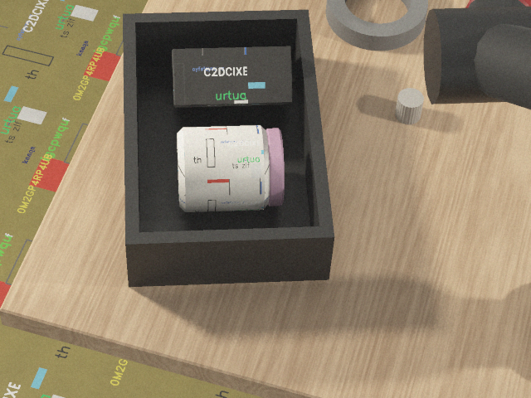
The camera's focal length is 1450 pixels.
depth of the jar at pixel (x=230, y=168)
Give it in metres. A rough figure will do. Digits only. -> 1.4
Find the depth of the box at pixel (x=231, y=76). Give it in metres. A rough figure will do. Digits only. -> 1.5
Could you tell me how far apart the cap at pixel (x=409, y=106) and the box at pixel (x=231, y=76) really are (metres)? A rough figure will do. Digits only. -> 0.2
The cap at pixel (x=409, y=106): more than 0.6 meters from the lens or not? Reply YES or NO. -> YES
